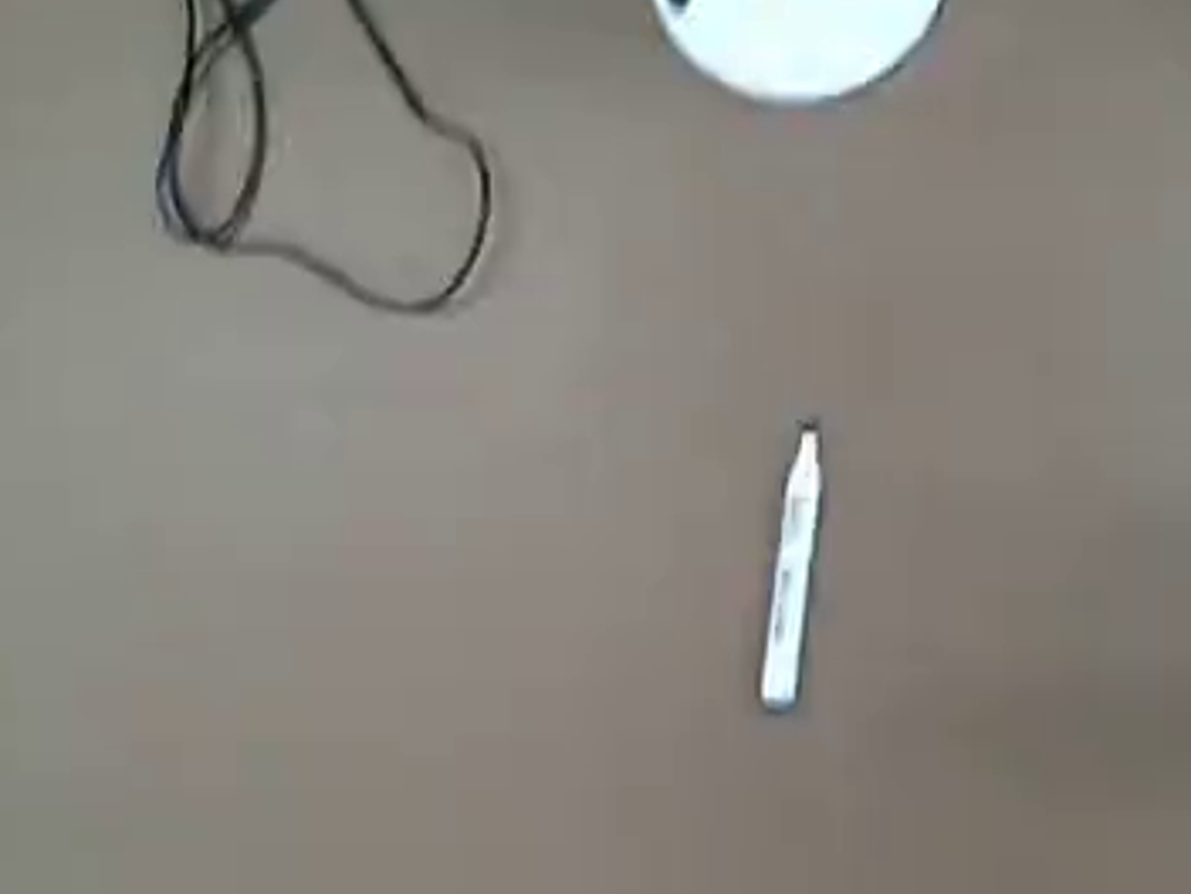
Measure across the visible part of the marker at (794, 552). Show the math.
Actual span ≈ 13.6 cm
Edges: (777, 710), (809, 424)
Apparent span = √((809 - 777)² + (710 - 424)²) = 288 px
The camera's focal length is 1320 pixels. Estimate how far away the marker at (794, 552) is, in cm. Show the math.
Depth = focal length × actual span / apparent span = 1320 × 13.6 / 288 = 62.3 cm
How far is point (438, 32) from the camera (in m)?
0.621
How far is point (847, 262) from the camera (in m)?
0.615
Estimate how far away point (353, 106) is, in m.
0.627
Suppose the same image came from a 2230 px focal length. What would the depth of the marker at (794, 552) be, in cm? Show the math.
Depth = focal length × actual span / apparent span = 2230 × 13.6 / 288 = 105.3 cm
